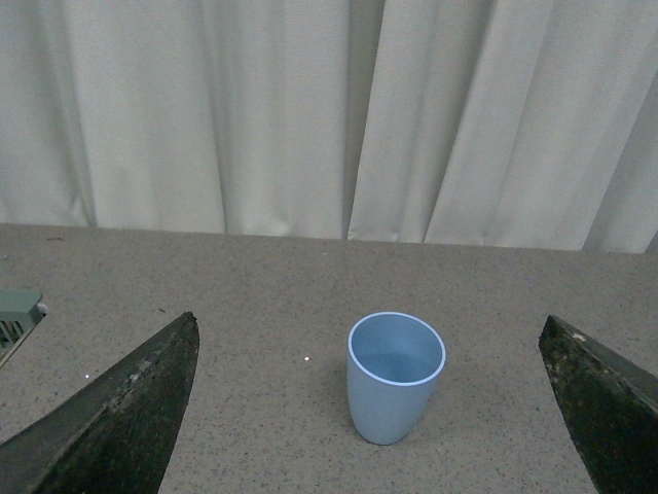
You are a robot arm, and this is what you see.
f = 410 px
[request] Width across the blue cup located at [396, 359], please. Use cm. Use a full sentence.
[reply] The blue cup located at [396, 359] is roughly 6.9 centimeters across.
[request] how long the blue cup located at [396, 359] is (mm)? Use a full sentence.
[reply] The longest side of the blue cup located at [396, 359] is approximately 113 millimeters.
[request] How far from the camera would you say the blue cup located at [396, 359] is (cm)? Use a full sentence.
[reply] The blue cup located at [396, 359] sits 38.8 centimeters from the camera.
